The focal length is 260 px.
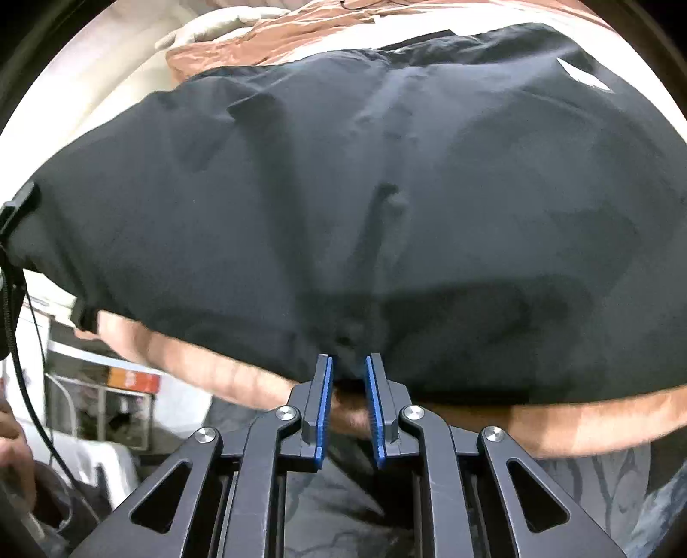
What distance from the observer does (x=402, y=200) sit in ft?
0.393

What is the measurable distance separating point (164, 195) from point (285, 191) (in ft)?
0.310

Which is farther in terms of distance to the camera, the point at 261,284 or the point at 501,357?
the point at 261,284

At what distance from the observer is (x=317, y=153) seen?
0.137 meters

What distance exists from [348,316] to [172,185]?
15.2 cm

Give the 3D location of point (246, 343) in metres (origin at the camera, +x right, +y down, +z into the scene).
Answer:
(-0.054, 0.025, 0.134)

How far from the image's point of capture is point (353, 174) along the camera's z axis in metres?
0.130

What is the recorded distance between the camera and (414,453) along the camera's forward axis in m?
0.064

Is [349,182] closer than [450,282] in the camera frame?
No

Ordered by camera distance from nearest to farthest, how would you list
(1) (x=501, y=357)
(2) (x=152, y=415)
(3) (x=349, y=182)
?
1. (1) (x=501, y=357)
2. (3) (x=349, y=182)
3. (2) (x=152, y=415)

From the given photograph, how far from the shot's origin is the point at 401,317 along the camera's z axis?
11.1 cm

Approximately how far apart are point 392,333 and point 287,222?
77 mm

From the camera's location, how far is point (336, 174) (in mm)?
132

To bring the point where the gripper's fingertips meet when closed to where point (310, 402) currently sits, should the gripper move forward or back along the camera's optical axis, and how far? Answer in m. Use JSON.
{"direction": "back", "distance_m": 0.046}

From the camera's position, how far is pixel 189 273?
13.4 cm

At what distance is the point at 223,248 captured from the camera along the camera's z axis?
0.136 metres

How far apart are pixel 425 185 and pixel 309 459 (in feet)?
0.405

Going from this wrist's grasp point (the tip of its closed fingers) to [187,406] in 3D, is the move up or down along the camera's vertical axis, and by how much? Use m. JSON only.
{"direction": "down", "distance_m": 0.465}

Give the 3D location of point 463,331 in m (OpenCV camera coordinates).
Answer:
(0.048, 0.015, 0.102)

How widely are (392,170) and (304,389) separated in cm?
11.1

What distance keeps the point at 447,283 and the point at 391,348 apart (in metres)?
0.037

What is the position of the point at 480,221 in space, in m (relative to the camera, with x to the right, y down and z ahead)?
(0.059, -0.033, 0.104)

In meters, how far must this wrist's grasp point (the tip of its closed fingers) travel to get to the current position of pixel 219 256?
0.093

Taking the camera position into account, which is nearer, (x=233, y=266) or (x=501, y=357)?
(x=501, y=357)

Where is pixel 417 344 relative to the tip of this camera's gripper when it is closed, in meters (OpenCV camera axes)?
(0.029, -0.016, -0.019)

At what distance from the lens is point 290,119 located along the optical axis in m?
0.142

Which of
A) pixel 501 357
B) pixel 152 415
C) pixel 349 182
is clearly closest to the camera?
pixel 501 357
